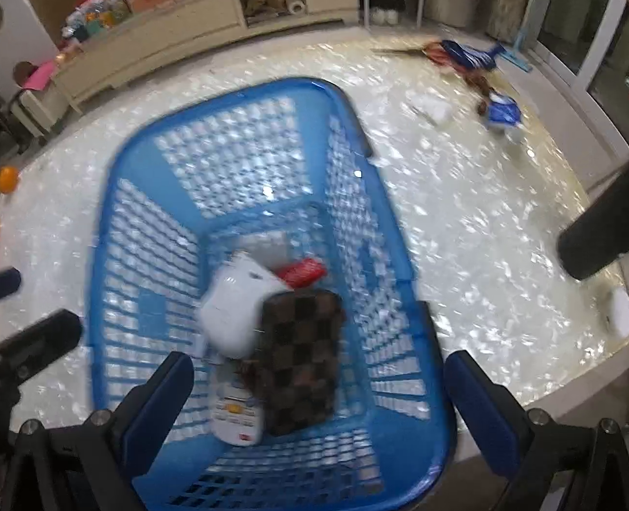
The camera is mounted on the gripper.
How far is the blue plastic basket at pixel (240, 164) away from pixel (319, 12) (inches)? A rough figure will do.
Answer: 61 inches
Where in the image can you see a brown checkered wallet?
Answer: (303, 363)
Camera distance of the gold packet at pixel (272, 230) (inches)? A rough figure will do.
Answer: This image doesn't seem to have a gold packet in it.
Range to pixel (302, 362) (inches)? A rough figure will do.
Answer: 8 inches
